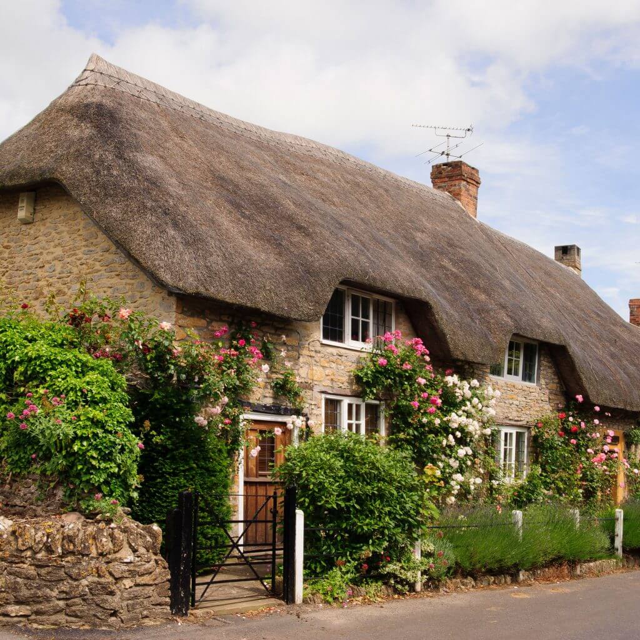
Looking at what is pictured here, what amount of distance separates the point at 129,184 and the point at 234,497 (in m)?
4.21

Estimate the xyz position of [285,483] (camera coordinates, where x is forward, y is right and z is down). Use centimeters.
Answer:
(984, -40, 192)

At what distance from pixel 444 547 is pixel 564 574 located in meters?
2.69

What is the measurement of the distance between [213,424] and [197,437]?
1.06 feet

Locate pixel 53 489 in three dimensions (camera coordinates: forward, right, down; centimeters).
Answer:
(791, -252, 161)

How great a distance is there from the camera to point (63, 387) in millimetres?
8117

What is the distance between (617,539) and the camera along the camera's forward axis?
13.5 metres

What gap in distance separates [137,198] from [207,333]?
189 centimetres

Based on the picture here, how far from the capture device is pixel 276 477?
10.1 m

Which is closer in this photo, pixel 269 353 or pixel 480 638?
pixel 480 638

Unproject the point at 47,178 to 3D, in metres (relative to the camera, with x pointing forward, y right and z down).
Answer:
(10.99, -3.59, -1.86)

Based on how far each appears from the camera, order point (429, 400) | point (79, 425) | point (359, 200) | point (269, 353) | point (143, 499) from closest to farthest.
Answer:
point (79, 425)
point (143, 499)
point (269, 353)
point (429, 400)
point (359, 200)

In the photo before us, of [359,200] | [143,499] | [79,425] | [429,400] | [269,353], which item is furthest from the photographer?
[359,200]

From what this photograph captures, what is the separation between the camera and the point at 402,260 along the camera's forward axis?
13.9 m

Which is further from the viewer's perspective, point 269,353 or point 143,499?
point 269,353

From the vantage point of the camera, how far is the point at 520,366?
16.8 metres

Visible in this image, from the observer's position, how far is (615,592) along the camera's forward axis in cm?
1086

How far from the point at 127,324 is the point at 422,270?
625cm

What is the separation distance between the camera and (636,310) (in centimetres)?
2694

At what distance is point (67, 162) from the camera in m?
10.9

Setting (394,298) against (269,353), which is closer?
(269,353)

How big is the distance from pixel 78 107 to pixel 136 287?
10.6 feet

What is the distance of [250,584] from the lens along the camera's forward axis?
9469mm
